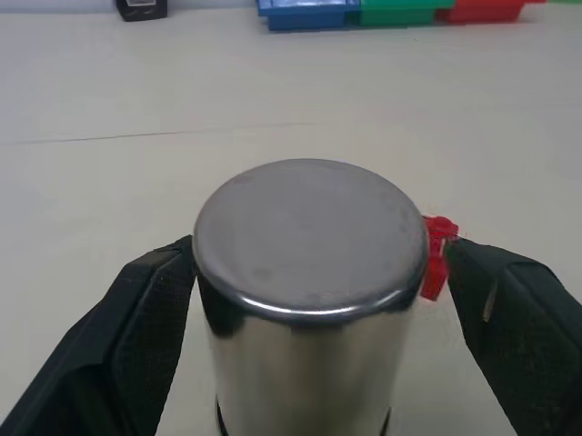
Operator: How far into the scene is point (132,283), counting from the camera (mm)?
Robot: 67
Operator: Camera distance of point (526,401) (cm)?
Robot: 6.4
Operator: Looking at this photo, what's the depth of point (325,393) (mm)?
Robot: 70
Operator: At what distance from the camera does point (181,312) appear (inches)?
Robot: 3.1
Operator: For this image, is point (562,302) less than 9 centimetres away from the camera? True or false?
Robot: true
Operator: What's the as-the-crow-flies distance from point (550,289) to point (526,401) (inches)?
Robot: 0.8
